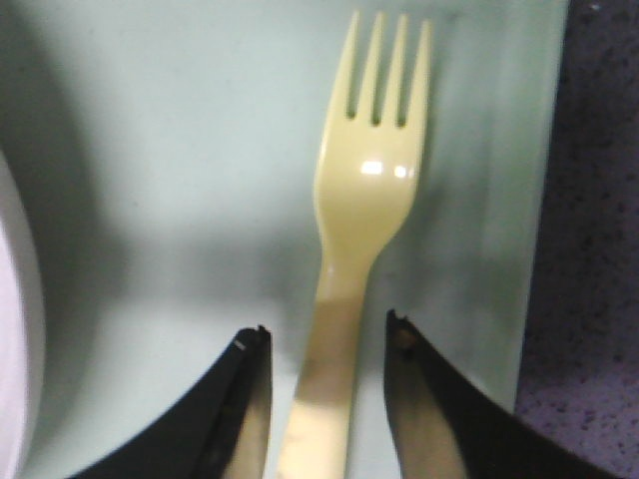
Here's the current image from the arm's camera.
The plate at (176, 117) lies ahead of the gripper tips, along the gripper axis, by 3 centimeters.
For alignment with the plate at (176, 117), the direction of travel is left.
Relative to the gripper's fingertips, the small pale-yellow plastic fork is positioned 1 centimeter right, 4 centimeters up and 2 centimeters forward.
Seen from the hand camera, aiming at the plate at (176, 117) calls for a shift up.
